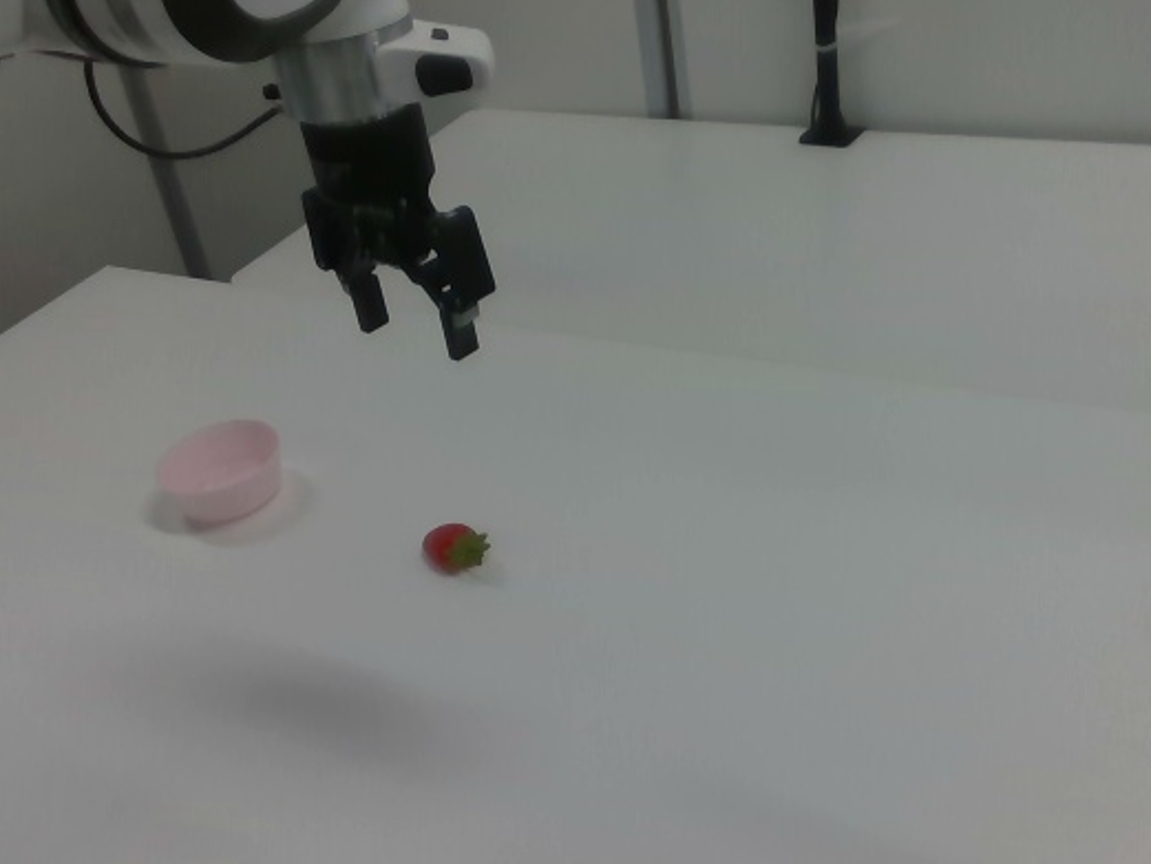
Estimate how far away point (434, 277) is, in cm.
85.5
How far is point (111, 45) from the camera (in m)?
0.728
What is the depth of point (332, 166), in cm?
82.0
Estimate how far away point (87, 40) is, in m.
0.734
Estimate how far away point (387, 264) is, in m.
0.878
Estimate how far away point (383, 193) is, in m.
0.826
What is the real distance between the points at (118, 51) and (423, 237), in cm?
20.6
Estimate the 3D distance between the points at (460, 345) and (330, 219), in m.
0.127
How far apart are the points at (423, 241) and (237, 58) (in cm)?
18.5
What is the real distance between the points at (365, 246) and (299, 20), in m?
0.191
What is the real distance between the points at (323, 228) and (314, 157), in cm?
8.6
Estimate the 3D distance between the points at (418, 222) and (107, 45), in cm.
20.4
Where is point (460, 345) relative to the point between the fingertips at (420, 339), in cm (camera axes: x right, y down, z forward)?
3.3, 0.7, -4.1
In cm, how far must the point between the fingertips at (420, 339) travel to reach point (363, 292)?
5.3
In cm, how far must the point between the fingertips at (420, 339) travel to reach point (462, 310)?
6.6
